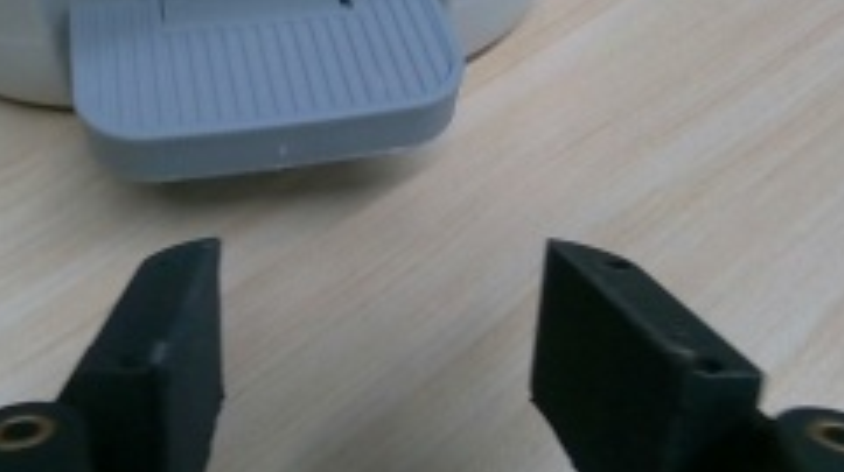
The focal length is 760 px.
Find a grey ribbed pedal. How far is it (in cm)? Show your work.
Pixel: (264, 75)
Opposite edges: (75, 91), (458, 52)
Apparent size = √((458 - 75)² + (91 - 52)²) = 385 px
Real size ≈ 6.7 cm
Depth = focal length · real size / apparent size = 760 · 6.7 / 385 = 13.2 cm
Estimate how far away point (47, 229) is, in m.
0.146
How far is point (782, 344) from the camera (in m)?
0.140
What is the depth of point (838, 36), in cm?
18.9
